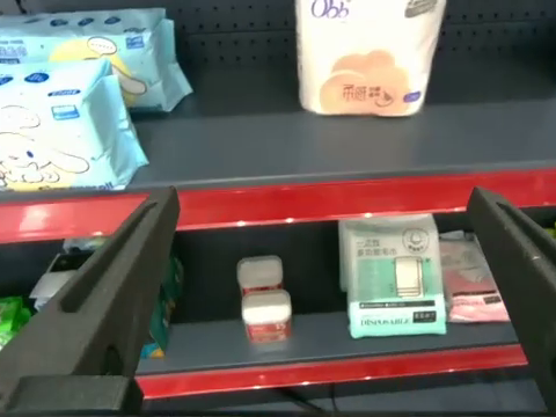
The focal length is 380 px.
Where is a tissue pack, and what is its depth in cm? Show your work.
Location: (31, 132)
Endpoints: (34, 64), (37, 189)
Size in the image = √((37 − 34)² + (189 − 64)²) = 125 px
Actual size ≈ 11.7 cm
Distance from the camera = focal length × actual size / size in the image = 380 × 11.7 / 125 = 35.6 cm
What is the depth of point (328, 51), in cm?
41.7
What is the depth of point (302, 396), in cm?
94.7
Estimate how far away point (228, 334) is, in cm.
69.5
